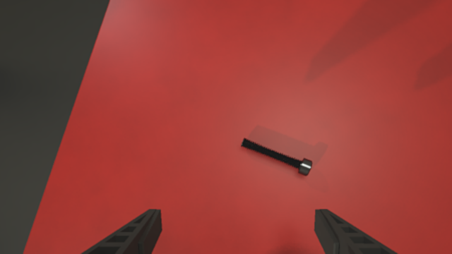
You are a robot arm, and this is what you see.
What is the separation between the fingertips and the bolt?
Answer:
approx. 8.2 centimetres
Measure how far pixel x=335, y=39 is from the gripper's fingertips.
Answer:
approx. 17.4 centimetres
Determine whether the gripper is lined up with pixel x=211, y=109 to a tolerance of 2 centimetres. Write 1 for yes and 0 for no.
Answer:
0
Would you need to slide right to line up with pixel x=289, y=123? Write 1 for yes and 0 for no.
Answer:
1
